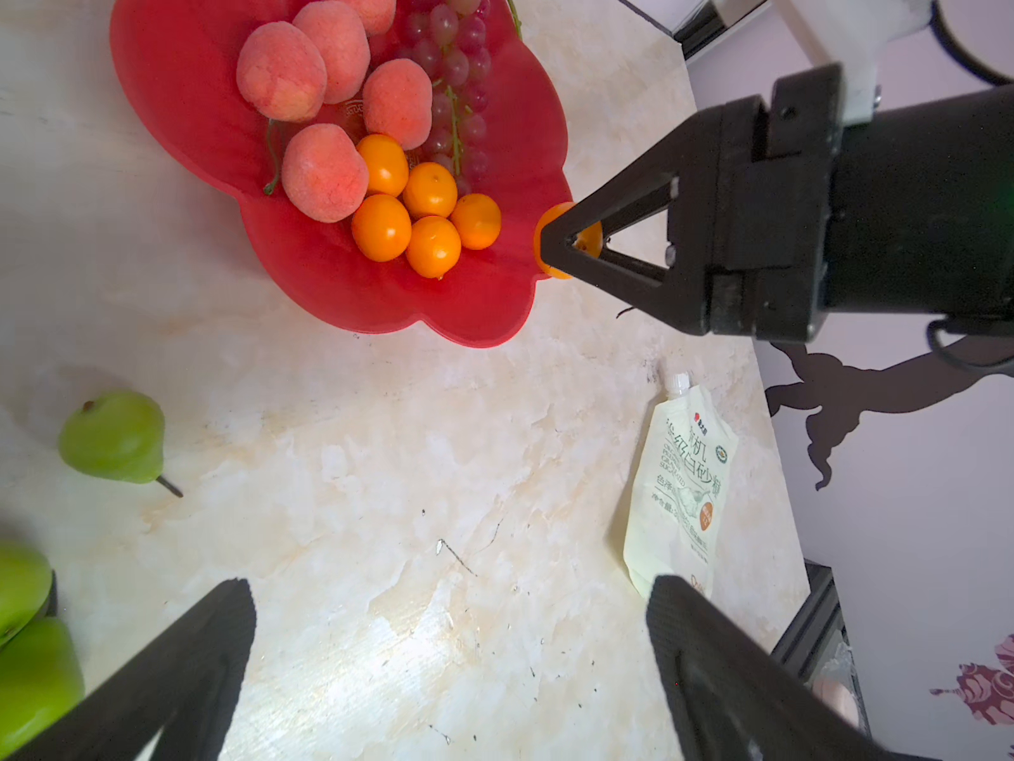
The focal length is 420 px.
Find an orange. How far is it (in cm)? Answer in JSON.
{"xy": [379, 220], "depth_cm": 22.0}
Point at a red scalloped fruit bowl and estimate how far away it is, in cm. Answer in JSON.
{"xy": [177, 40], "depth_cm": 17.0}
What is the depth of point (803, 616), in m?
0.509
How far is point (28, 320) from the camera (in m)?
0.158
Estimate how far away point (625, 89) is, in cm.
47.2
